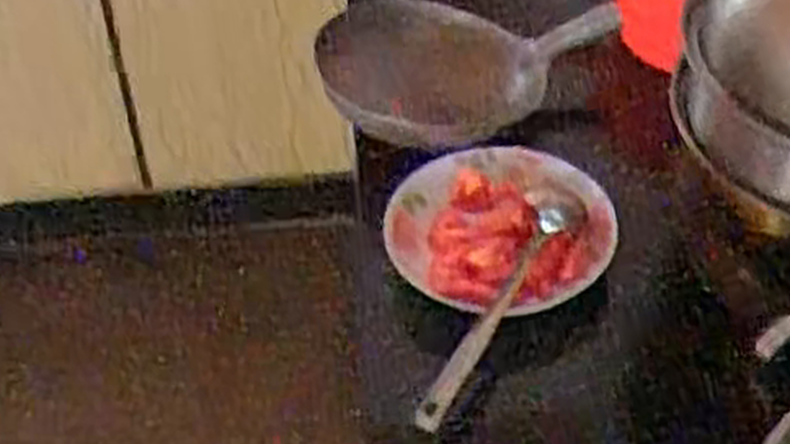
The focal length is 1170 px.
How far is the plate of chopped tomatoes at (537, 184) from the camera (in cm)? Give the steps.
Edges: (382, 232), (618, 232)
Actual span ≈ 18.4 cm
Span in pixels = 618 - 382 = 236 px
Distance = focal length * actual span / span in pixels = 1170 * 18.4 / 236 = 91.2 cm
